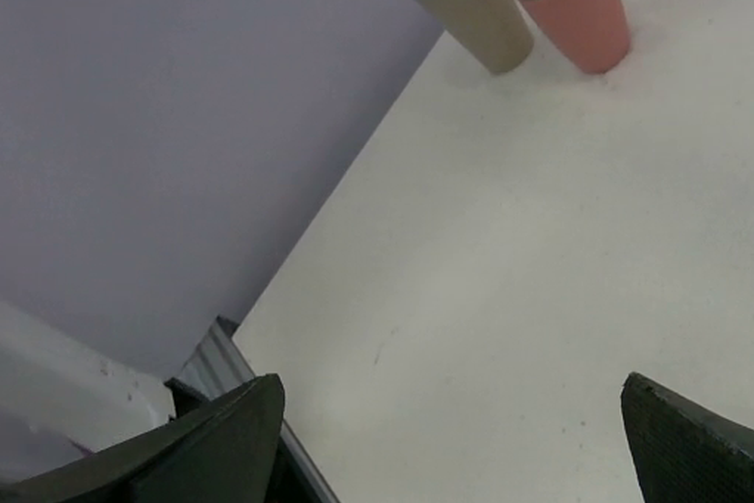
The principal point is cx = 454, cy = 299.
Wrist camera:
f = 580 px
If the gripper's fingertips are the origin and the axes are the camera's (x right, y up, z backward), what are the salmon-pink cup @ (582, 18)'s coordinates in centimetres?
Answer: (10.9, 25.4, -33.4)
